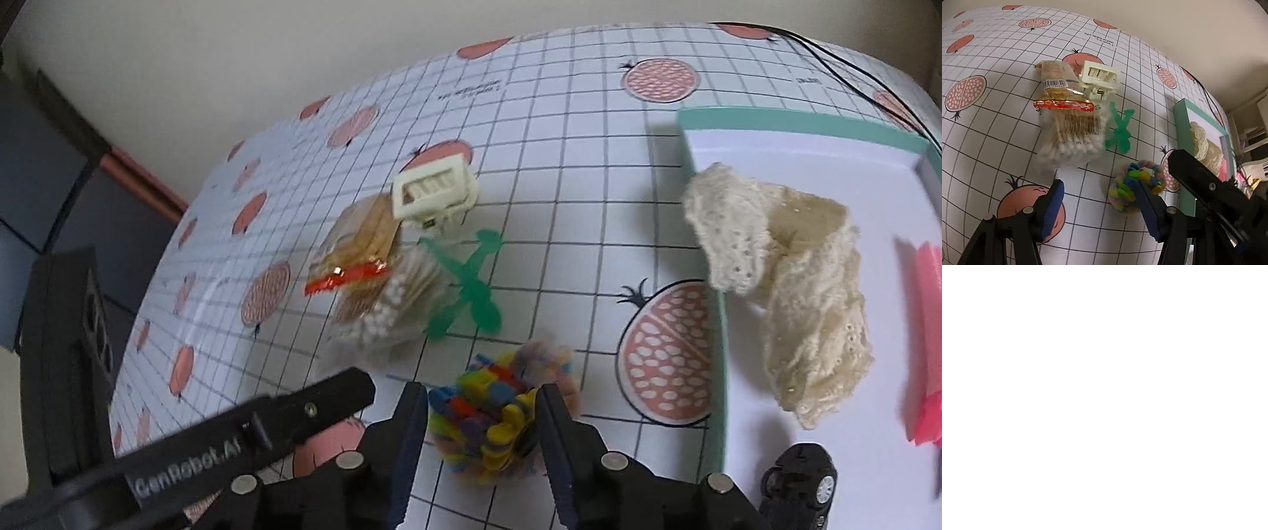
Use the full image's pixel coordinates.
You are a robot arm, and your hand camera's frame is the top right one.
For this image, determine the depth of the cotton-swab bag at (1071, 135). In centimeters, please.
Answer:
11.5
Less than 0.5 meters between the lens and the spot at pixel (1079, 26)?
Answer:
Yes
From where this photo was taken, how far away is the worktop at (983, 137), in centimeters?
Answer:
11.2
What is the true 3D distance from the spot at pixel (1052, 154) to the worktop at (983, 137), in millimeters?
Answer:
89
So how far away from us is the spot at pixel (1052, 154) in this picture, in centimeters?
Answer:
10.9
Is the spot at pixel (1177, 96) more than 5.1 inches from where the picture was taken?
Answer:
Yes
